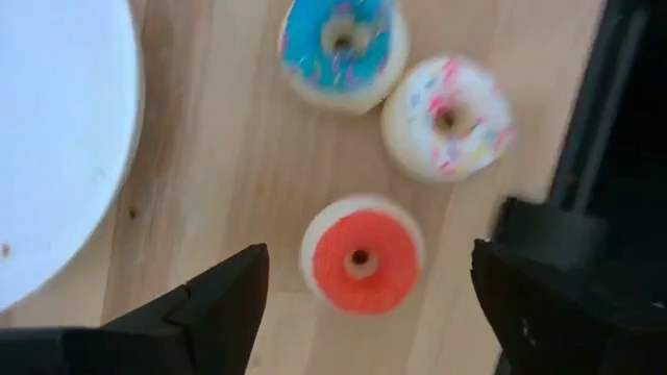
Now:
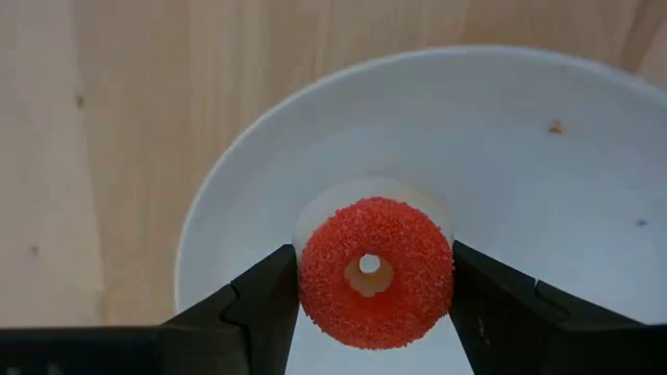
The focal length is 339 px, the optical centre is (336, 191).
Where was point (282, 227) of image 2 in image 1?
out of view
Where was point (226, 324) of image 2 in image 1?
on the gripper
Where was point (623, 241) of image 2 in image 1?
out of view
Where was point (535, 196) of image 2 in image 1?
out of view
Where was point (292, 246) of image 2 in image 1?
on the gripper
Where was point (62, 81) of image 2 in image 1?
out of view
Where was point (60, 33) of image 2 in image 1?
out of view
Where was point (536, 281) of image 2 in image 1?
on the gripper
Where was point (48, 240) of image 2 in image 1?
out of view
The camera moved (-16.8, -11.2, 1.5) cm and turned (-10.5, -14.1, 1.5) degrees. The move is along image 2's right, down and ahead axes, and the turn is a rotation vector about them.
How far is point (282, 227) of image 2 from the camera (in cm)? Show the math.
Match in image 1: out of view, so can't triangulate
Depth by eye ≈ 12.7 cm
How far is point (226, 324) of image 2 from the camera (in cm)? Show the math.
Match in image 1: it moves with the camera, so can't triangulate
Depth by eye ≈ 5.8 cm
